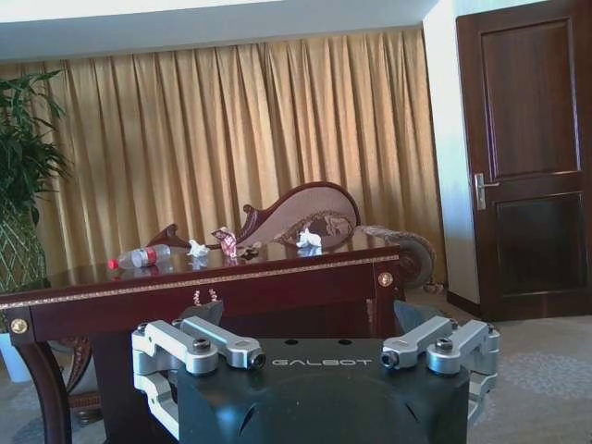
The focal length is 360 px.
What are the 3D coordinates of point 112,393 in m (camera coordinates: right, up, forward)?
(-0.726, -0.683, 1.449)

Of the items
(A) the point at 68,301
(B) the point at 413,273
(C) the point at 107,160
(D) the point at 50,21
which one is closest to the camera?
(A) the point at 68,301

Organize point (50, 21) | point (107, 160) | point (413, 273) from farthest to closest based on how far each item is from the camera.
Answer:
point (107, 160)
point (50, 21)
point (413, 273)

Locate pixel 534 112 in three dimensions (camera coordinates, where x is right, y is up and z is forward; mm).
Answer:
(1533, 713, 2274)

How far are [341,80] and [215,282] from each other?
267.9 centimetres

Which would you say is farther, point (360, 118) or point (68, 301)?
point (360, 118)

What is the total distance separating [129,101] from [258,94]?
1094 millimetres

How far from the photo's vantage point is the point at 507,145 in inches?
90.90

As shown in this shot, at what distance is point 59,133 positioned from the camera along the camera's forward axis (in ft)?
9.933

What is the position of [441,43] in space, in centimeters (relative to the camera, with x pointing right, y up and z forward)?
(106.1, 129.2, 255.1)

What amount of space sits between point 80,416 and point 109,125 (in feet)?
7.427

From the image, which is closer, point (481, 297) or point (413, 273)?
point (413, 273)

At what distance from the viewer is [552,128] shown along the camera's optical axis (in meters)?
2.266

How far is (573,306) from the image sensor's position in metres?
2.333

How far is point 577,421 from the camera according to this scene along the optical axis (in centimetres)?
139.0

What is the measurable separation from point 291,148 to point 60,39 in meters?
1.864

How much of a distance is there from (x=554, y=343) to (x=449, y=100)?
1.682 meters

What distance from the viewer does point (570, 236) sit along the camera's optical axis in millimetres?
2299

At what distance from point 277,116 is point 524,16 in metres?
1.877

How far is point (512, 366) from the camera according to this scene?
5.984 feet

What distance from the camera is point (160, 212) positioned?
10.323ft

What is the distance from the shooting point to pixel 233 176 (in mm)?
3189
